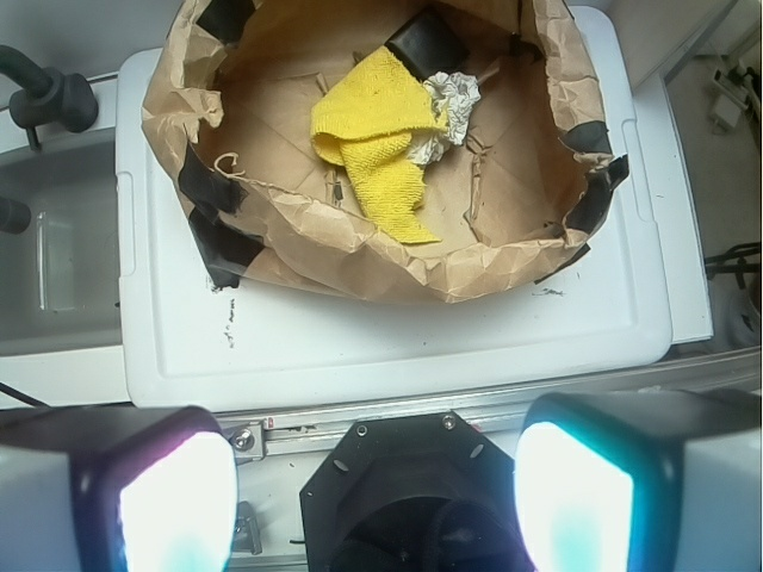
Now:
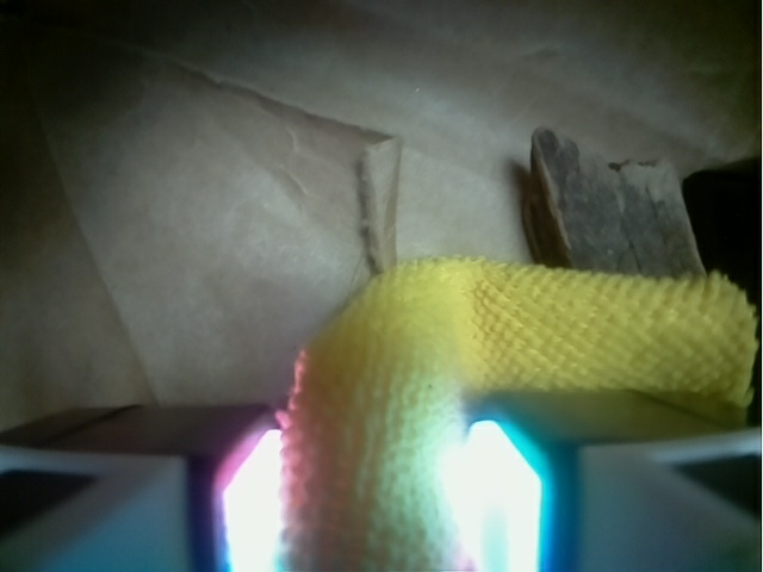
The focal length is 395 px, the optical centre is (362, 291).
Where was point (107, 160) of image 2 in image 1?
[259, 102]
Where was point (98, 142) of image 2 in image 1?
[255, 99]
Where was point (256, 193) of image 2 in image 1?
[295, 95]
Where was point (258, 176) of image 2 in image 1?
[293, 91]
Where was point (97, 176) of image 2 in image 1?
[258, 107]
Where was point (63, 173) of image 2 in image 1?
[250, 109]
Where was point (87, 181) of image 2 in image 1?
[256, 108]
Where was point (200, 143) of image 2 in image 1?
[278, 90]
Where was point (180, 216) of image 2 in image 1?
[280, 107]
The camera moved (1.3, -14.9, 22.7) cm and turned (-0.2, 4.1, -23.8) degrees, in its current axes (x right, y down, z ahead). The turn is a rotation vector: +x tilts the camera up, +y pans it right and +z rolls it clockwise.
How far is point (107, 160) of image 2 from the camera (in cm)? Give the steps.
In image 1: (259, 102)
Lens distortion: too large to triangulate
Depth ≈ 7.1 cm
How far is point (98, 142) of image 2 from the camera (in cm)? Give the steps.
In image 1: (255, 99)
Lens distortion: too large to triangulate
Depth ≈ 7.1 cm
